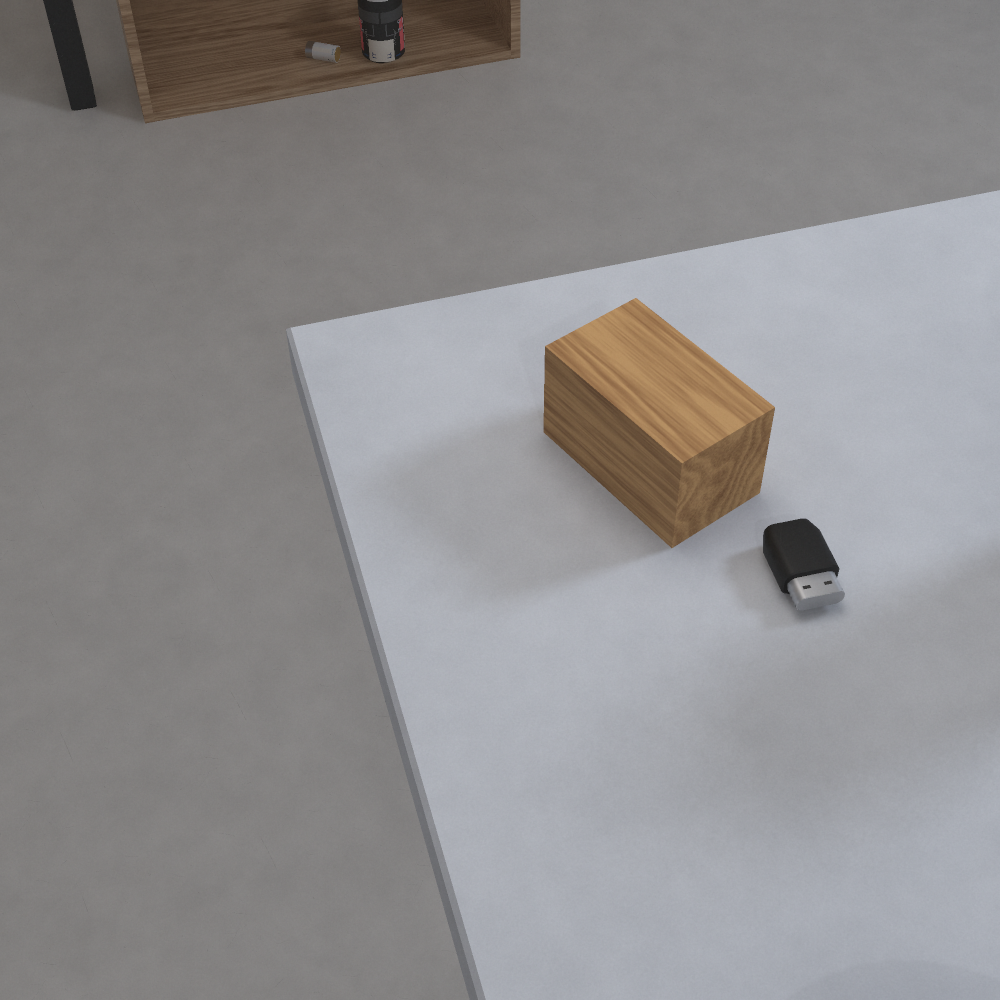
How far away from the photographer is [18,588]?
1.676m

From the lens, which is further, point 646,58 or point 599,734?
point 646,58

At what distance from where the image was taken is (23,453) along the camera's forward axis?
5.958ft

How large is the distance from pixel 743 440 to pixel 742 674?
3.30 inches

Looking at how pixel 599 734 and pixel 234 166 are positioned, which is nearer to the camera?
pixel 599 734

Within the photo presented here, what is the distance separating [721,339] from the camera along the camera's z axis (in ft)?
2.052

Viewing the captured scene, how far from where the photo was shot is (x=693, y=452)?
51.9cm

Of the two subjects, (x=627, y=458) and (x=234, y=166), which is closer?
(x=627, y=458)

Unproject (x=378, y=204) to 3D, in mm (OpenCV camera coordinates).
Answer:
(-173, -421, 2138)

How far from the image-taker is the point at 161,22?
2.356m

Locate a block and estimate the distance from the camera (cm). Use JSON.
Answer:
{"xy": [656, 420], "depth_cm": 53.0}

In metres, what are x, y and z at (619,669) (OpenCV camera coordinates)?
(0.041, 0.058, 0.514)

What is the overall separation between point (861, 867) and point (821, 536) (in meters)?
0.125

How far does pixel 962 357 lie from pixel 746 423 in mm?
140

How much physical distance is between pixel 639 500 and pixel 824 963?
0.594 feet

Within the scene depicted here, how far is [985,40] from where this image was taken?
7.905ft

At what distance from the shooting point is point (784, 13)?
2470mm

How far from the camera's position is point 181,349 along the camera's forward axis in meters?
1.938
